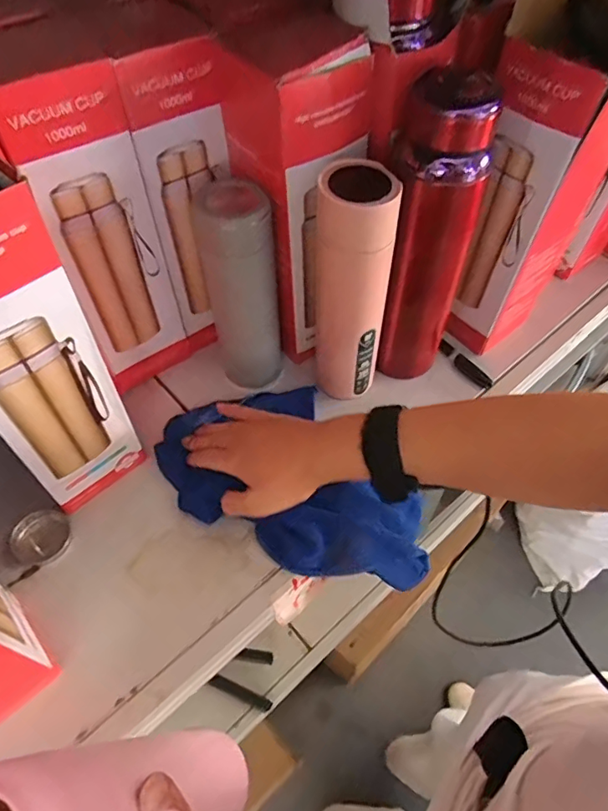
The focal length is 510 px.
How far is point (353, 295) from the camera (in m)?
0.443
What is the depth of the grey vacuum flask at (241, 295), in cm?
50.2
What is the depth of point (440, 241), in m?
0.435
